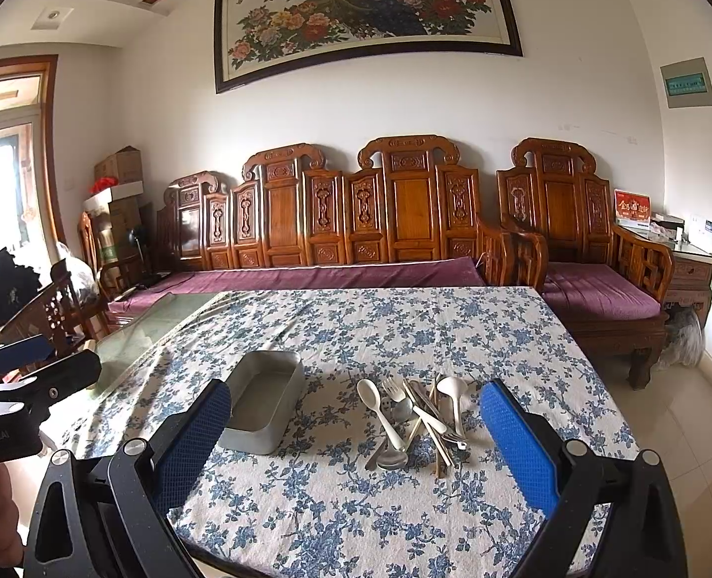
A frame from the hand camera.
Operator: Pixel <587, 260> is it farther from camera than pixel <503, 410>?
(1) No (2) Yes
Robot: 2
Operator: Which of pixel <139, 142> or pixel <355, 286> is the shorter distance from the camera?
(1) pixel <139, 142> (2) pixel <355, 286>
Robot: 2
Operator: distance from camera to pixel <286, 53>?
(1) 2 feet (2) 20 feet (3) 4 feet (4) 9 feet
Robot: 3
